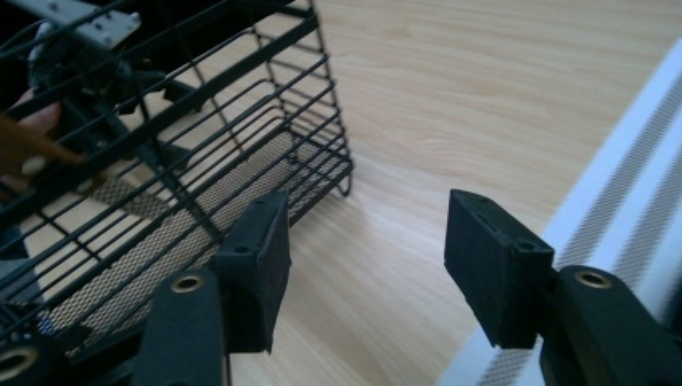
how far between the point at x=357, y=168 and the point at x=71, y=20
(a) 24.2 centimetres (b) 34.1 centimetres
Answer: (a)
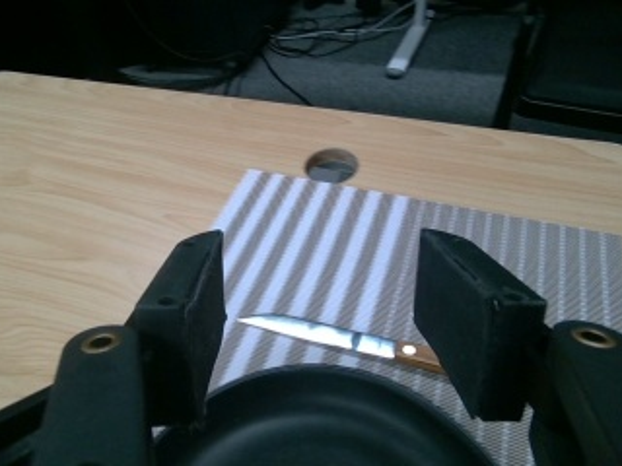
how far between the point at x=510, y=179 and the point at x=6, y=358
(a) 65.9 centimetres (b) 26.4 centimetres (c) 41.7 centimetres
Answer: (c)
